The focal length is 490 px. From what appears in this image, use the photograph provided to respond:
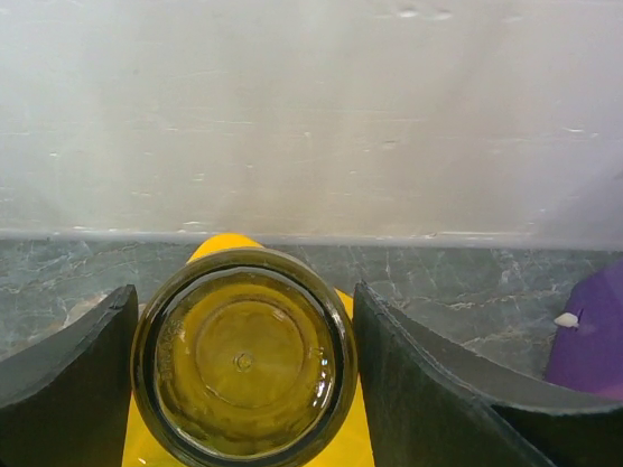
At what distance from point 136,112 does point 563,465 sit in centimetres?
22.8

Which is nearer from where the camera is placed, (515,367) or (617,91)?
(617,91)

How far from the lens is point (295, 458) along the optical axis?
122 mm

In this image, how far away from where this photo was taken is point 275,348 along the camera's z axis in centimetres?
12.9

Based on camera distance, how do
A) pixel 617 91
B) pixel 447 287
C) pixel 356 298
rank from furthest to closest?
pixel 447 287
pixel 617 91
pixel 356 298

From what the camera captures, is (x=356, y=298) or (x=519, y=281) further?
(x=519, y=281)

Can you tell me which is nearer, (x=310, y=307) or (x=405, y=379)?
(x=405, y=379)

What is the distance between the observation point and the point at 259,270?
0.128 meters

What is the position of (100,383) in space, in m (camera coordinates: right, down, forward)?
(-0.044, 0.032, 0.097)

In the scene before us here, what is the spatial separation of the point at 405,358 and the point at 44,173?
0.252 m

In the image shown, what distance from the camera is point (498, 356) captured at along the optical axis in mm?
313

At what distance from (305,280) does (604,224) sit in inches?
11.32

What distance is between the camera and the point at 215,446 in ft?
0.395

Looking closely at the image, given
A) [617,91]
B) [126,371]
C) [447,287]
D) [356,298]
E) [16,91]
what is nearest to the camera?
[126,371]

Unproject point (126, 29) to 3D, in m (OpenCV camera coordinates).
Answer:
(-0.077, -0.085, 0.193)

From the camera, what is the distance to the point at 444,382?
80 mm

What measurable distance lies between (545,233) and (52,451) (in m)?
0.341

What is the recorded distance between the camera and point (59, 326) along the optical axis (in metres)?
0.290

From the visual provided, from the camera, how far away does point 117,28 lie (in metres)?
0.192

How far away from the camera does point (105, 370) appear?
10.1cm

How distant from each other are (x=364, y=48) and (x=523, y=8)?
0.061 m

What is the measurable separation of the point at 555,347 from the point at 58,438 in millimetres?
307

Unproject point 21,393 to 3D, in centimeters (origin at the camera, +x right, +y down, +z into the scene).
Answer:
(-4.3, 2.4, 6.7)
